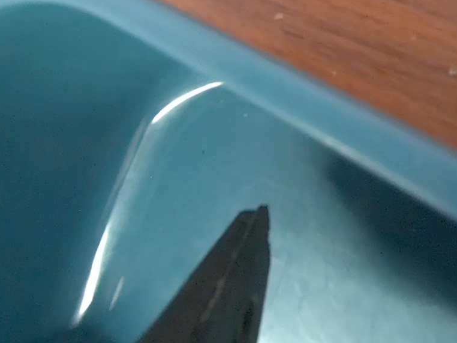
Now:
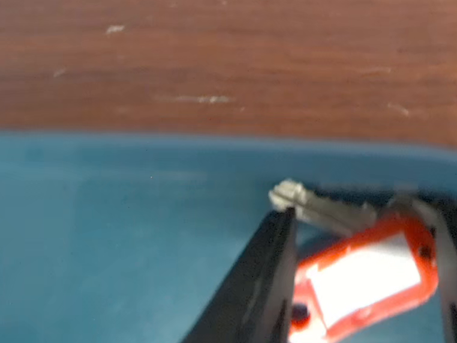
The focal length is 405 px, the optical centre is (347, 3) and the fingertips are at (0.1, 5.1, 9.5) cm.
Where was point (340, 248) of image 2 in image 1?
out of view
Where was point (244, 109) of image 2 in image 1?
out of view
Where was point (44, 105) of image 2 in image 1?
[431, 101]
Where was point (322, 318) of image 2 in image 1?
out of view
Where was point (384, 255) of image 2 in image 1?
out of view
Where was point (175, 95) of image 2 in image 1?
out of view
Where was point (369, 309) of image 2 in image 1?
out of view
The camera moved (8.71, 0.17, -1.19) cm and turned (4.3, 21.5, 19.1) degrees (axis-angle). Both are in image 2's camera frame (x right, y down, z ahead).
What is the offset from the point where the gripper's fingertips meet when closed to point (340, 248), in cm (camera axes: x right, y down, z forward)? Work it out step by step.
In image 1: out of view, so can't triangulate
Depth ~ 10.6 cm
Right of the camera ~ -0.2 cm
Down from the camera ~ 6.0 cm
Offset = (right, down, depth) - fingertips = (-0.2, 6.0, 10.6) - (0.1, 5.1, 9.5) = (-0.3, 0.9, 1.1) cm
Between the fingers? maybe
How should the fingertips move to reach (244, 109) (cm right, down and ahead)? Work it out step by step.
In image 1: out of view, so can't triangulate
Depth ~ 13.2 cm
Right of the camera ~ -3.4 cm
Down from the camera ~ 3.2 cm
Offset = (right, down, depth) - fingertips = (-3.4, 3.2, 13.2) - (0.1, 5.1, 9.5) = (-3.5, -1.9, 3.7) cm
Between the fingers? no
